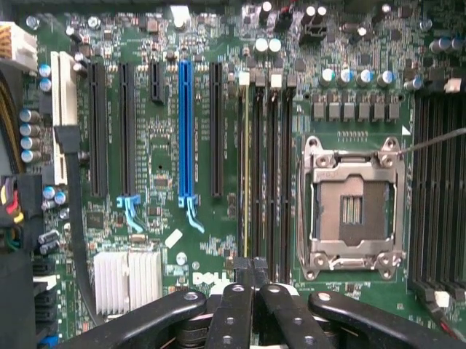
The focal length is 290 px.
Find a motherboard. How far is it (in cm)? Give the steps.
Position in the image: (243, 127)
Endpoints: (41, 174), (414, 163)
Size in the image = √((414 - 41)² + (174 - 163)²) = 373 px
Physical size ≈ 26.5 cm
Depth = focal length × physical size / size in the image = 290 × 26.5 / 373 = 20.6 cm
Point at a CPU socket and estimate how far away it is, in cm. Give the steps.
Position in the image: (352, 190)
Endpoints: (350, 151), (350, 269)
Size in the image = 269 - 151 = 118 px
Physical size ≈ 8.4 cm
Depth = focal length × physical size / size in the image = 290 × 8.4 / 118 = 20.6 cm
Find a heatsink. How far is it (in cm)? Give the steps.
Position in the image: (128, 278)
Endpoints: (94, 284), (160, 281)
Size in the image = √((160 - 94)² + (284 - 281)²) = 66 px
Physical size ≈ 4.5 cm
Depth = focal length × physical size / size in the image = 290 × 4.5 / 66 = 19.8 cm
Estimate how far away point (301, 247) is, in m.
0.206
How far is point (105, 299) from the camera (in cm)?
19.9
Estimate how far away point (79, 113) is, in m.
0.200
